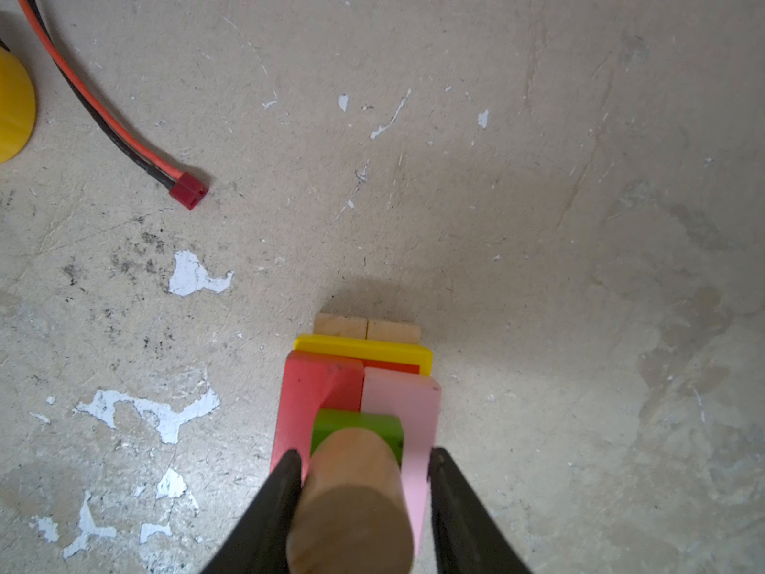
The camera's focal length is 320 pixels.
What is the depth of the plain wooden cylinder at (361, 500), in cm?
7.3
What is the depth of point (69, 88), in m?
0.159
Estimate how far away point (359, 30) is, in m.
0.163
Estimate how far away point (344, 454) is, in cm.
8.8
